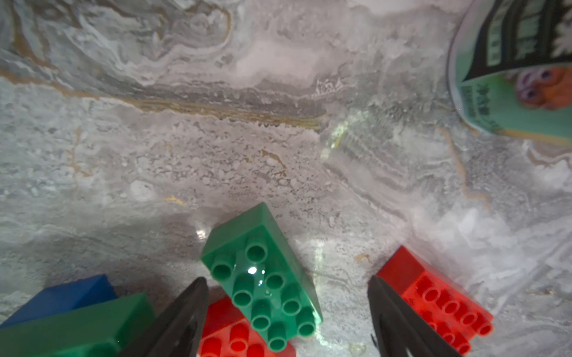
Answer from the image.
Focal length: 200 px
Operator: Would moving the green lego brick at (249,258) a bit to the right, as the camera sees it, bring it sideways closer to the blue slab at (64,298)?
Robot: no
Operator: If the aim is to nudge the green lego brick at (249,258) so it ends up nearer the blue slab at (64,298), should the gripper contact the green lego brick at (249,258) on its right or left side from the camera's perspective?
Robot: right
